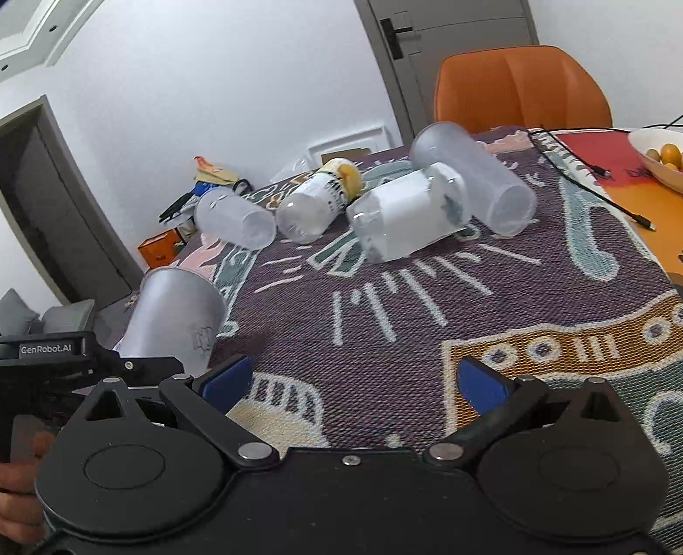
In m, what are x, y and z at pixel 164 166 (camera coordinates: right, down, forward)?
(-1.237, -0.773, 1.941)

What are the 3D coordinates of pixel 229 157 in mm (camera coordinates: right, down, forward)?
(-708, -751, 1861)

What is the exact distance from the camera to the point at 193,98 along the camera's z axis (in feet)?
5.326

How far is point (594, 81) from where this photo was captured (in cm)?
49.2

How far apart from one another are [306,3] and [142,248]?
6.996ft

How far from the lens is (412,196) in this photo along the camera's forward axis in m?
0.261

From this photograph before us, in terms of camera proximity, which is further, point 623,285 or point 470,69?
point 470,69

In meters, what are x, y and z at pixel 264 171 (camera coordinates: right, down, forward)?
(-0.476, -0.653, 1.891)

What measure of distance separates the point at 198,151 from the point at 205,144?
0.253 ft

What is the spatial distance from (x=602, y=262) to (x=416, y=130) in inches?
62.98

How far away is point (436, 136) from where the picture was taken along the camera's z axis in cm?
32.1

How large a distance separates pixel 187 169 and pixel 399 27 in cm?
157.5

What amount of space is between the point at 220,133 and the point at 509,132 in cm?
177.8

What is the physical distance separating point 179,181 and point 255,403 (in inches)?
86.95

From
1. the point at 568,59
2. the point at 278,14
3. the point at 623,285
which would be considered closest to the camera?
the point at 623,285

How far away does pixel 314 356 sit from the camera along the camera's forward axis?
0.243 meters

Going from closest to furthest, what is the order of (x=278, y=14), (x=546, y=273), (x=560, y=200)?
(x=546, y=273) < (x=560, y=200) < (x=278, y=14)

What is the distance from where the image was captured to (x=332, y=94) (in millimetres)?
1550

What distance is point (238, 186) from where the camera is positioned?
184.6 cm

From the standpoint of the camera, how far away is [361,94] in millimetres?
1527

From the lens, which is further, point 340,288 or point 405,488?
point 340,288

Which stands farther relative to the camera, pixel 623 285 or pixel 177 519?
pixel 623 285

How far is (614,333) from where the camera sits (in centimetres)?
15.2
